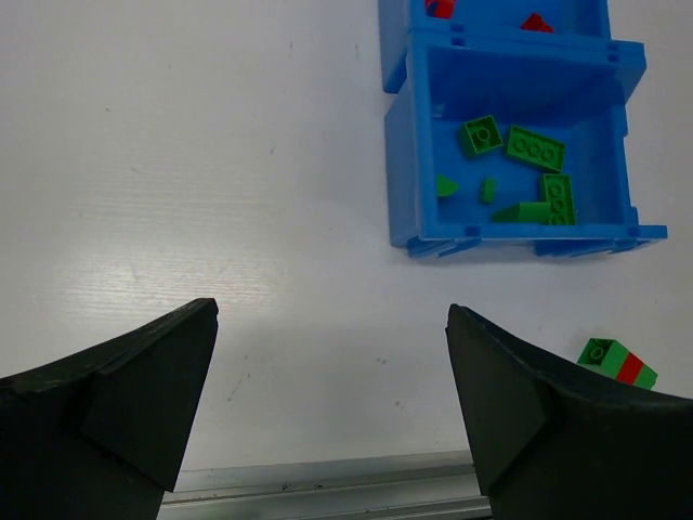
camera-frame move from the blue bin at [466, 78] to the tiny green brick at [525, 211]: 6.0 cm to the right, 10.6 cm down and 2.7 cm forward
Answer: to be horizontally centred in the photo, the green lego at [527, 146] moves left.
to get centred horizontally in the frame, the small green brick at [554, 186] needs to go left.
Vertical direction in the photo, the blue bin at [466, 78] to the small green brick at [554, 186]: down.
